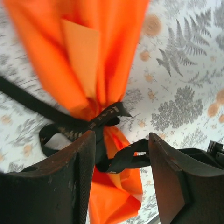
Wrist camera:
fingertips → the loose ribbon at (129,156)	11.9 cm
